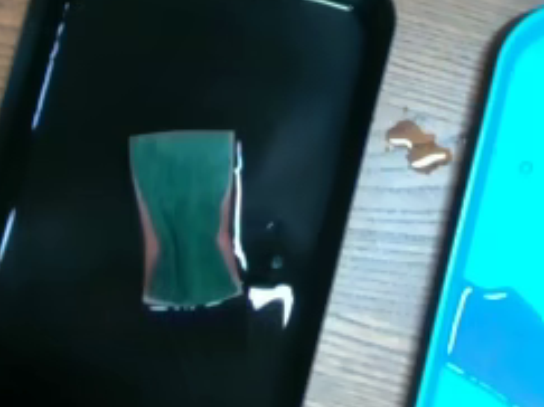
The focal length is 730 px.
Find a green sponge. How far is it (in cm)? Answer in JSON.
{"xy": [182, 215], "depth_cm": 38.5}
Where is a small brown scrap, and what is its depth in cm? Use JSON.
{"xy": [417, 150], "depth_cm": 42.3}
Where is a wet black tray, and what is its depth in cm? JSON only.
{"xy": [50, 86], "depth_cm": 40.8}
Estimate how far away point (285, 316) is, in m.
0.410
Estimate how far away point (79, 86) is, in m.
0.410
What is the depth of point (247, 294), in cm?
40.9
